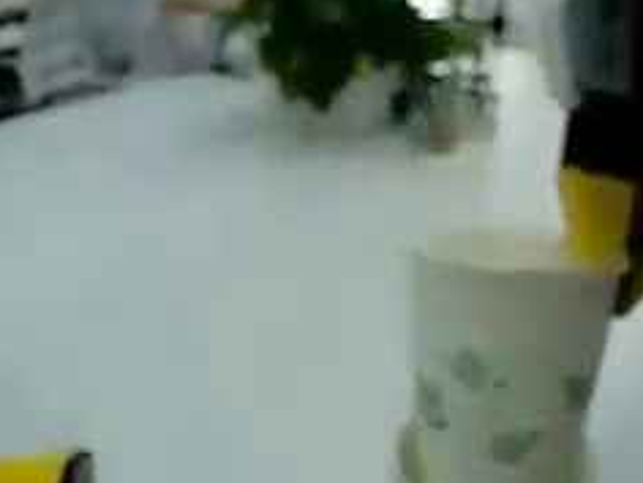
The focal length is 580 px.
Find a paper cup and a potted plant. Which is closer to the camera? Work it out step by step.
Paper cup: at (513, 315), depth ≈ 14.5 cm
Potted plant: at (344, 39), depth ≈ 77.4 cm
Compare the depths: 14.5 < 77.4
Answer: paper cup
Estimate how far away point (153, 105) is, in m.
1.054
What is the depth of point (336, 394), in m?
0.365
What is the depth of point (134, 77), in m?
1.621
